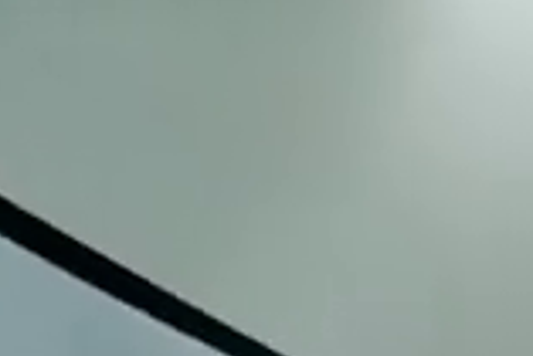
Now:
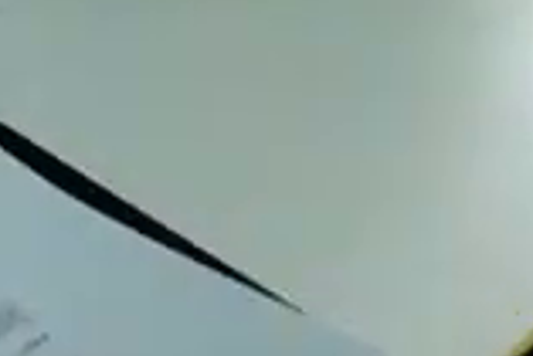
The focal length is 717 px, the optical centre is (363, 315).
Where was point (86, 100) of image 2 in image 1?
out of view
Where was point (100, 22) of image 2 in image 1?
out of view
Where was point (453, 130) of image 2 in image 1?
[332, 69]
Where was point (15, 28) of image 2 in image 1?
out of view
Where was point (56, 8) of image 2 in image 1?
out of view
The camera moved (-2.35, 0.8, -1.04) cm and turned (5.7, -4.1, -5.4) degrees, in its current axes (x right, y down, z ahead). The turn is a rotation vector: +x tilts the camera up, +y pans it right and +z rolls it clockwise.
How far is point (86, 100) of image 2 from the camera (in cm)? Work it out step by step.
Match in image 1: out of view, so can't triangulate
Depth ~ 28.4 cm
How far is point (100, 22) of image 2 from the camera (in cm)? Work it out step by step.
Match in image 1: out of view, so can't triangulate
Depth ~ 35.3 cm
